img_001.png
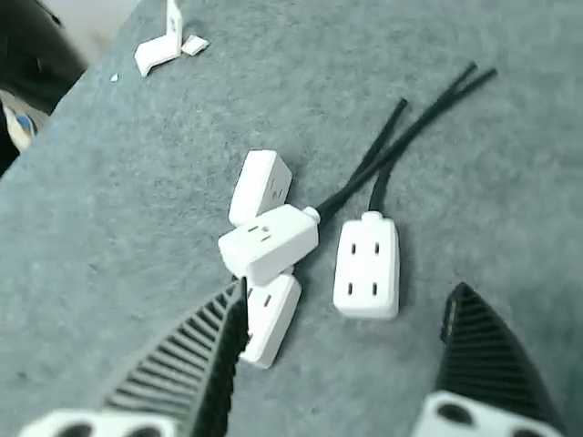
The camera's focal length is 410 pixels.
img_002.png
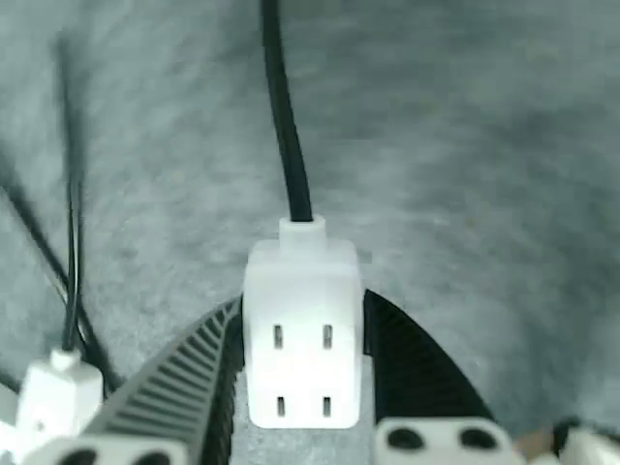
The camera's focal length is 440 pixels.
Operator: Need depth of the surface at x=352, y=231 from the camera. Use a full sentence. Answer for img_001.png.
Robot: From where the picture was taken, the surface at x=352, y=231 is about 19.3 centimetres away.
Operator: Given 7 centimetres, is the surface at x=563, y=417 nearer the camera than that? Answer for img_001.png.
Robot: Nope
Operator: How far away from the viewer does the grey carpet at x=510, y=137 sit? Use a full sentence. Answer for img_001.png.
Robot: The distance from the camera to the grey carpet at x=510, y=137 comes out to 20.7 centimetres.
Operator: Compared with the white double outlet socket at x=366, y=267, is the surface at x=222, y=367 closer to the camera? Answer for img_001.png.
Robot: Yep
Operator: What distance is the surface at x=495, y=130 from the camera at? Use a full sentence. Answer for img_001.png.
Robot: The depth of the surface at x=495, y=130 is 21.1 centimetres.
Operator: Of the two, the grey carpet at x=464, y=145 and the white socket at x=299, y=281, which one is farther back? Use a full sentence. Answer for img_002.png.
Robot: In terms of distance to the camera, between the grey carpet at x=464, y=145 and the white socket at x=299, y=281 the larger belongs to the grey carpet.
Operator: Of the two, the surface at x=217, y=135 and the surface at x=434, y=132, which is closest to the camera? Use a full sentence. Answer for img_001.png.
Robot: Of the two, the surface at x=217, y=135 and the surface at x=434, y=132, the one nearest the camera is the surface at x=434, y=132.
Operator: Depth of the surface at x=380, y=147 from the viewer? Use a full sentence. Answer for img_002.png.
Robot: The range from the camera to the surface at x=380, y=147 is 17.5 centimetres.
